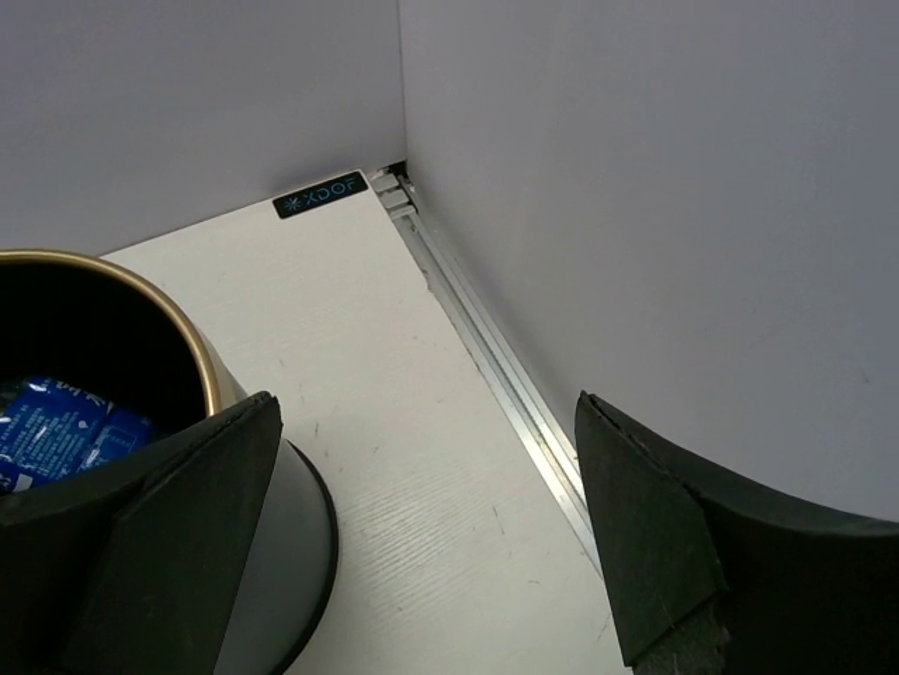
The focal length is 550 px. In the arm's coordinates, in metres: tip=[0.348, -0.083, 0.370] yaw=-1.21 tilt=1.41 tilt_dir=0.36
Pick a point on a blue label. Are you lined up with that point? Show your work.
Blue label: pixel (61, 429)
Spot straight below the gripper: (439, 577)
Gap right in the picture ≈ -0.200 m
Gap up in the picture ≈ 0.045 m
Picture right, in the arm's axes = (cos(yaw), sin(yaw)) = (cos(-1.21), sin(-1.21)) = (0.353, -0.936)
Picture up, in the arm's axes = (-sin(yaw), cos(yaw)) = (0.936, 0.353)
Move = gap right × picture right + gap up × picture up = -0.200 × (0.353, -0.936) + 0.045 × (0.936, 0.353) = (-0.028, 0.203) m
Target = tip + move = (0.348, -0.083) + (-0.028, 0.203) = (0.320, 0.120) m
Length of the move = √((-0.028)² + 0.203²) = 0.205 m
Lined up (within 0.02 m)? 0.205 ≥ 0.02, so no
